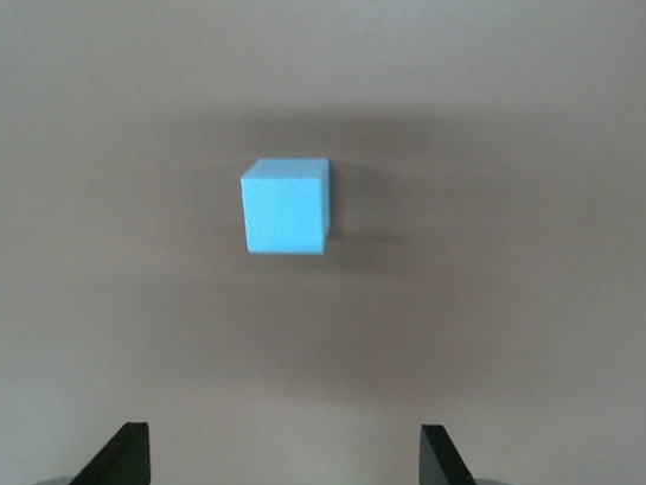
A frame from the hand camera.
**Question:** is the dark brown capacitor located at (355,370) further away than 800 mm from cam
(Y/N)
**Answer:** no dark brown capacitor visible

